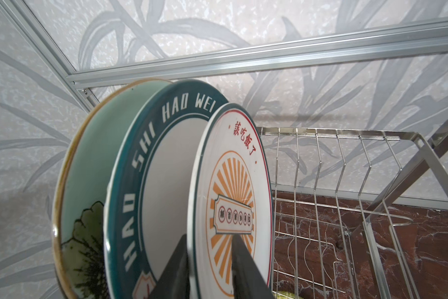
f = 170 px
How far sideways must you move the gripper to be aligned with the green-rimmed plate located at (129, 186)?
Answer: 4 centimetres to the left
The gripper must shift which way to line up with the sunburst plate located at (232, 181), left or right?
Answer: right
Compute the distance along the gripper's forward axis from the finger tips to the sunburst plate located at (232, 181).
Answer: about 5 centimetres
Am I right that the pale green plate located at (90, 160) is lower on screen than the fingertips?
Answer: no
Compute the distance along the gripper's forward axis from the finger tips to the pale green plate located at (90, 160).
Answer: about 3 centimetres
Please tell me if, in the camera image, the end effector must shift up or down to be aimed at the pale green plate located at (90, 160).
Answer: up
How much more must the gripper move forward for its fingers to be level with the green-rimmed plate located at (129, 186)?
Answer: about 1 centimetre
